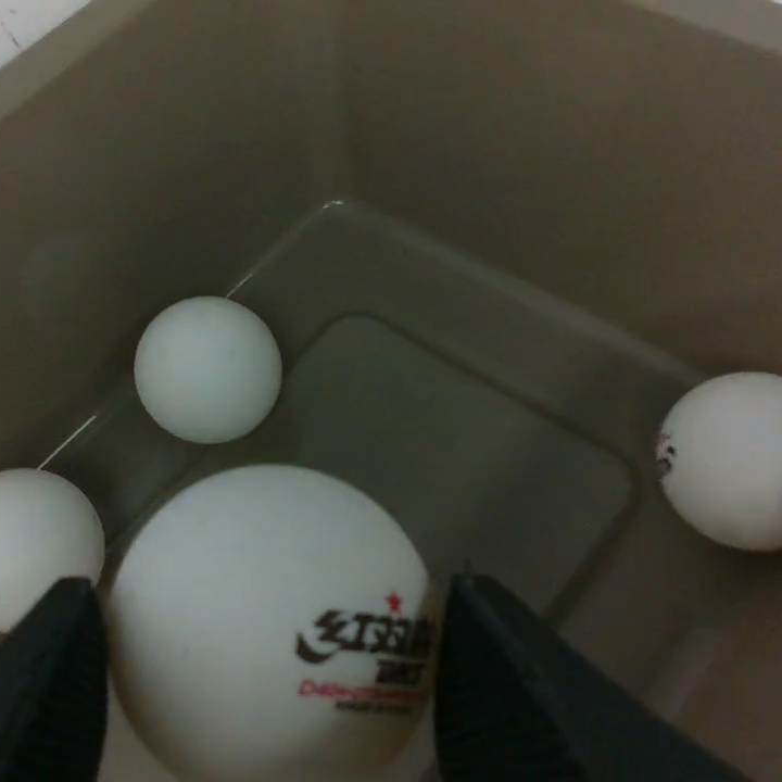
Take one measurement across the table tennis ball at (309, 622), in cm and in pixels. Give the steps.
Real size ≈ 3.7 cm
Edges: (109, 622), (437, 622)
Size in the image = 437 - 109 = 328 px
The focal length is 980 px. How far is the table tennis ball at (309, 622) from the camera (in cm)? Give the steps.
Depth = focal length · real size / size in the image = 980 · 3.7 / 328 = 11.1 cm
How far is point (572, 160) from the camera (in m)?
0.265
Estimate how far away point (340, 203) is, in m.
0.336
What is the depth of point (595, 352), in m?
0.289
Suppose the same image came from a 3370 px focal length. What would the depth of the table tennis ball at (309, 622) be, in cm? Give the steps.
Depth = focal length · real size / size in the image = 3370 · 3.7 / 328 = 38.0 cm
